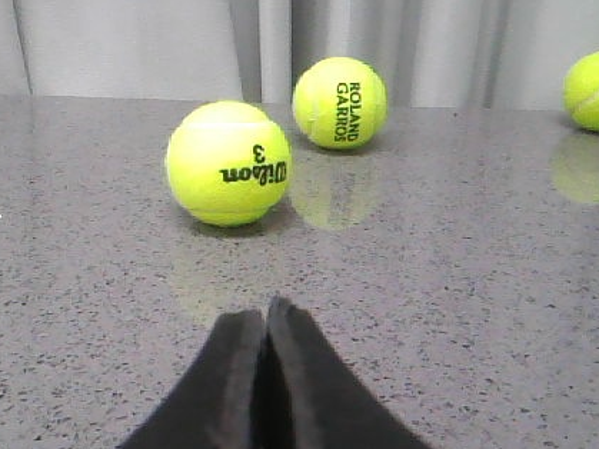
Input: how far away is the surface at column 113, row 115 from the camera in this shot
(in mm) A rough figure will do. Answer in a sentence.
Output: That's 578 millimetres.
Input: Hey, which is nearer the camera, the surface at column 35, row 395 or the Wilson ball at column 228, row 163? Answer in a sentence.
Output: The surface at column 35, row 395 is in front.
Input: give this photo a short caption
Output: three tennis balls and a dark gripper
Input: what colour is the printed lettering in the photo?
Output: the lettering is black.
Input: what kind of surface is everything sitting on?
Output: a shiny, speckled grey surface
